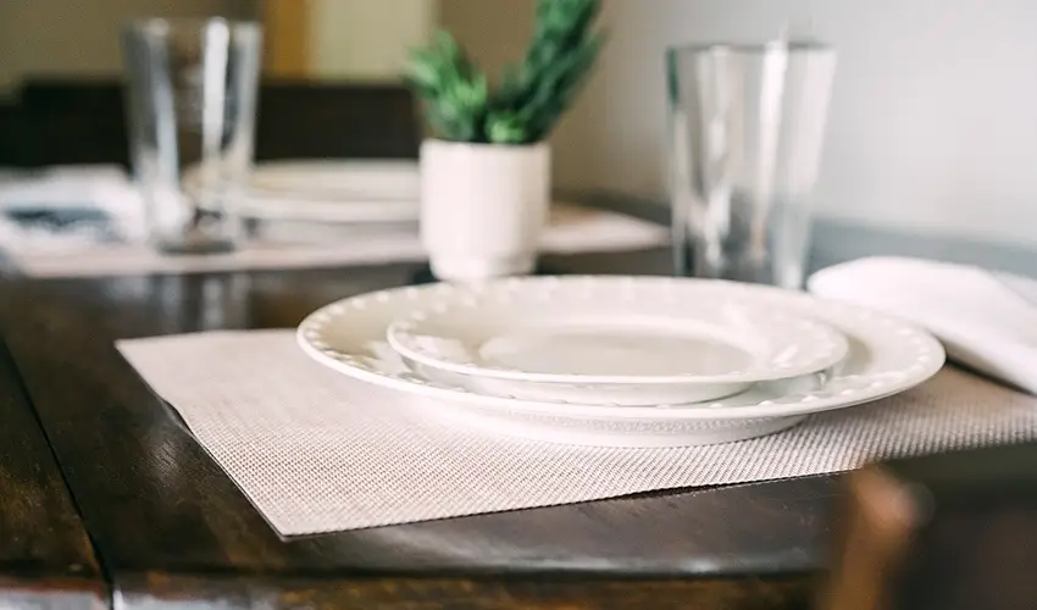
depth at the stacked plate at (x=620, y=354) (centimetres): 77
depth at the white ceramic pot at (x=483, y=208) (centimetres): 98
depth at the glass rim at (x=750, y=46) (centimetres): 94
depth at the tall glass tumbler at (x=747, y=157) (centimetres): 96
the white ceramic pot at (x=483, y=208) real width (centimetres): 7
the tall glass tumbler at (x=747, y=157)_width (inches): 3
